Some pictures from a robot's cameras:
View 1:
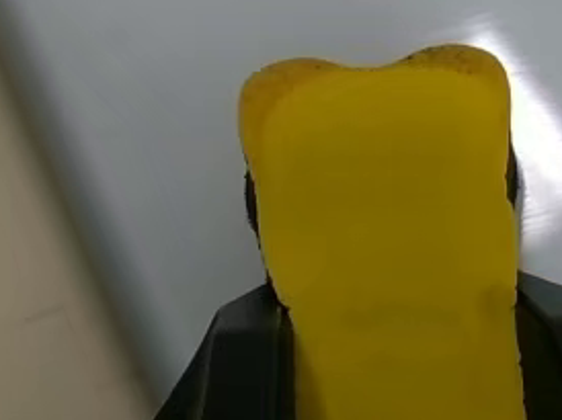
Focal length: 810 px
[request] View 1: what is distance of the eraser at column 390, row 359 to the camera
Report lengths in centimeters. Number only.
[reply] 8.1
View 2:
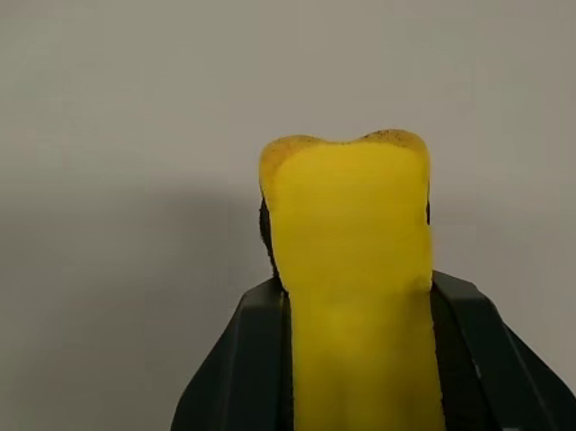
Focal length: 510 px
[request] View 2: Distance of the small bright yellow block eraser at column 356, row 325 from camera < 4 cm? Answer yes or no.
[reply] No
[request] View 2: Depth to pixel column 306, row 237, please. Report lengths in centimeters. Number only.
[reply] 8.8
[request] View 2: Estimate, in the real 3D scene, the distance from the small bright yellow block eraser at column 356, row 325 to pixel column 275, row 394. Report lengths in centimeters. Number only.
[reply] 2.3
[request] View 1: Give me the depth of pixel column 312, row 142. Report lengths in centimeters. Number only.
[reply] 8.9
